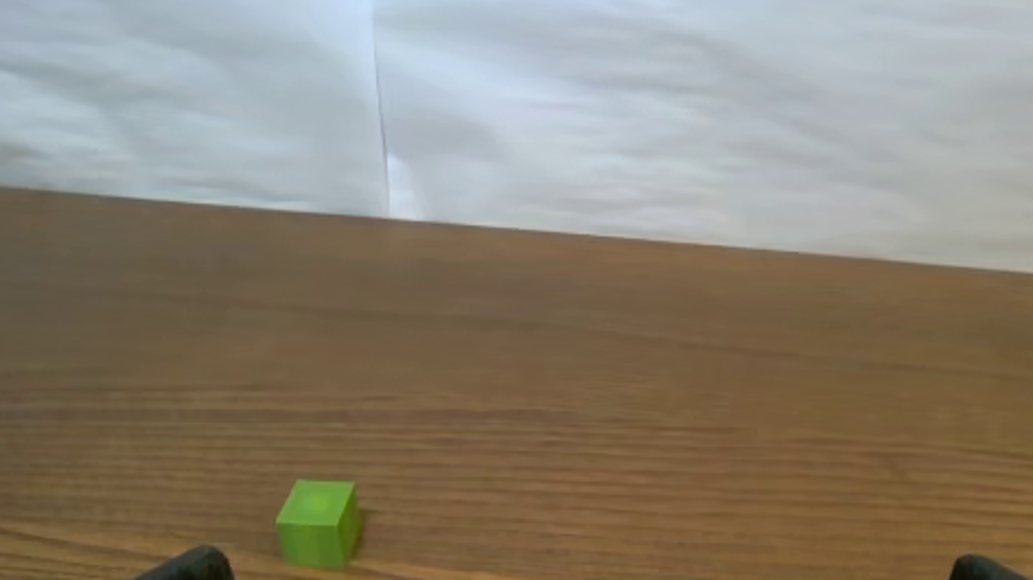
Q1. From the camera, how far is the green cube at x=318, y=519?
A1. Approx. 0.305 m

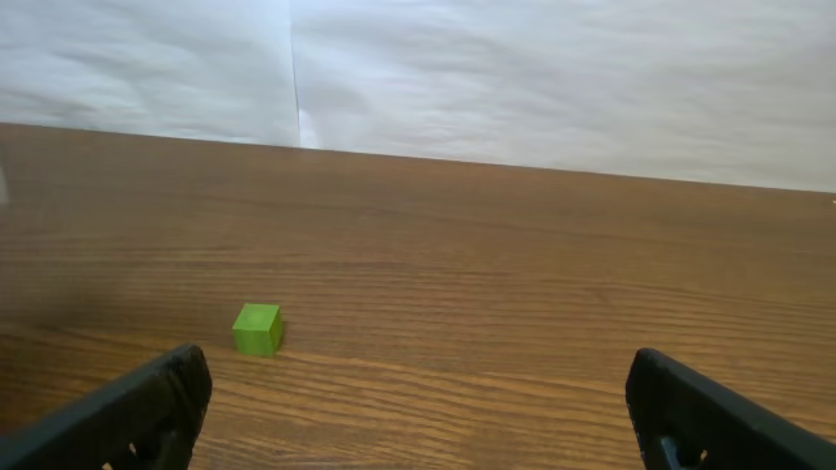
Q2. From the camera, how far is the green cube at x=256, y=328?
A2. Approx. 0.305 m

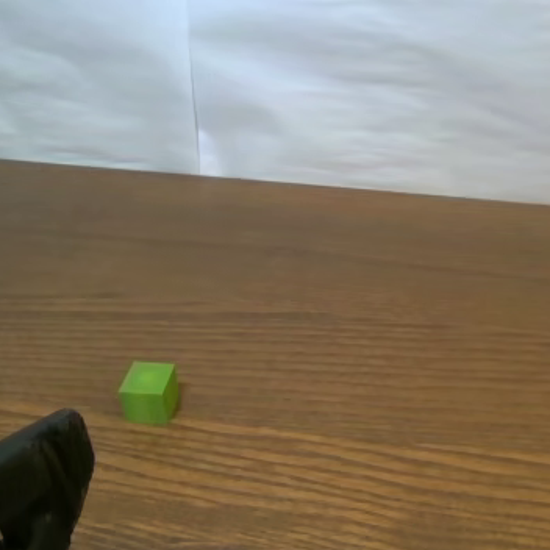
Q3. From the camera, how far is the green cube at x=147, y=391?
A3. Approx. 0.305 m

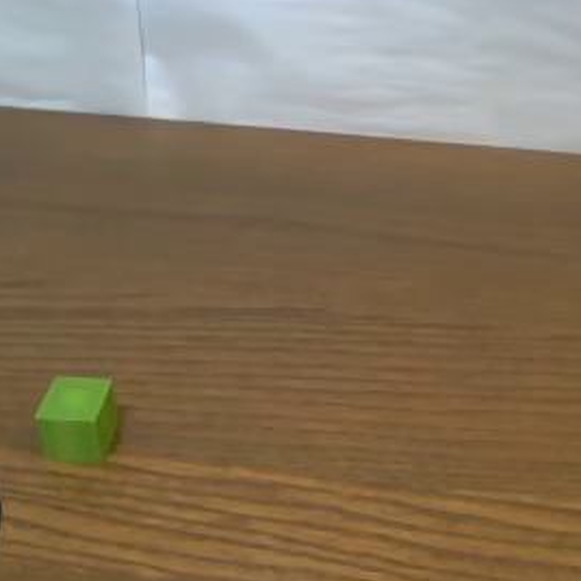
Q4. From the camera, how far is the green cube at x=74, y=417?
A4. Approx. 0.305 m

